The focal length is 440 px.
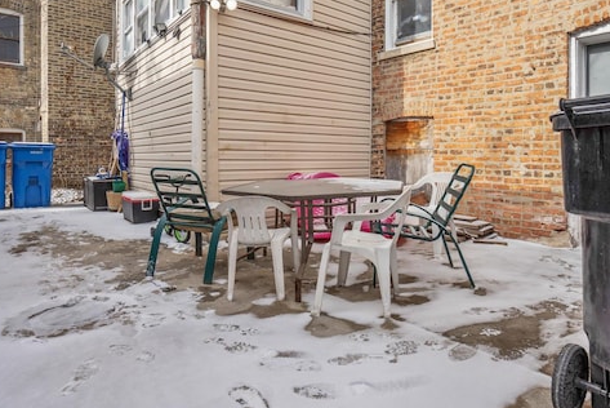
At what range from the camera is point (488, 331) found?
248 centimetres

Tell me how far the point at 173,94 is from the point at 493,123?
14.4 feet

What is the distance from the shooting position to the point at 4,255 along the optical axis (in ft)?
15.8

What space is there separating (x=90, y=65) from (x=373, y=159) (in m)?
9.08

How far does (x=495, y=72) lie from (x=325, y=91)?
249 centimetres

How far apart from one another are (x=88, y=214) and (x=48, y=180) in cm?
196

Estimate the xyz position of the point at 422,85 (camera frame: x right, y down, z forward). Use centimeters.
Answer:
(170, -171, 624)

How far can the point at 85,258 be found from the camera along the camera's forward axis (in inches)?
181

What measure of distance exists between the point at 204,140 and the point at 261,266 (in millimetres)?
2131

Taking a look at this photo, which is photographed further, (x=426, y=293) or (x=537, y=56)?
(x=537, y=56)

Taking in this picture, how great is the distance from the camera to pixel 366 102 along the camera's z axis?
7179 millimetres

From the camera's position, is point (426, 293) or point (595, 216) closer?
point (595, 216)

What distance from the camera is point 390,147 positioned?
23.2 ft

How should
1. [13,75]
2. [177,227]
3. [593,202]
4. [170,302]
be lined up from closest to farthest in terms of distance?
1. [593,202]
2. [170,302]
3. [177,227]
4. [13,75]

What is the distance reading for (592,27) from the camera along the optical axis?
14.6 ft

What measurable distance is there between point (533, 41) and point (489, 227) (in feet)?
7.36

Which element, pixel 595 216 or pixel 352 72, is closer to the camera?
pixel 595 216

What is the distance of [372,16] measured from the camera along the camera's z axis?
23.5ft

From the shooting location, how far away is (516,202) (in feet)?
16.9

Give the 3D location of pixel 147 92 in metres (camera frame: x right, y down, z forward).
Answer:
(-2.65, -1.89, 7.59)

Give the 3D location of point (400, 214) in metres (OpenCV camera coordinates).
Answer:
(0.69, 0.08, 3.12)

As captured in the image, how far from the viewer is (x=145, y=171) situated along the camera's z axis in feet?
26.1

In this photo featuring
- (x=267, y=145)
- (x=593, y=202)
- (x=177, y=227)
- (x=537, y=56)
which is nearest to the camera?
(x=593, y=202)
